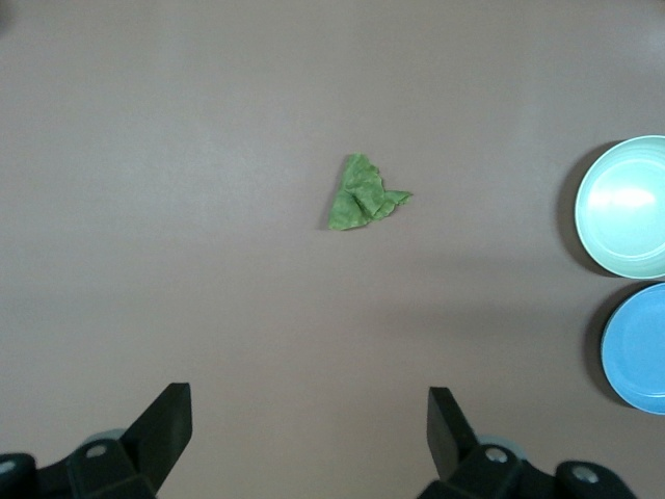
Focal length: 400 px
- From the camera, how far is the spot at x=641, y=93? Reply in plain English.
- Roughly 0.565 m.
- From the camera, how far is the spot at x=378, y=401? Reply in plain English.
- Roughly 0.615 m.
- From the camera, how far is the spot at x=616, y=360? Reply in plain English.
- Roughly 0.592 m.
- From the camera, how far is the spot at x=501, y=306? Reply in plain English.
- Roughly 0.599 m.
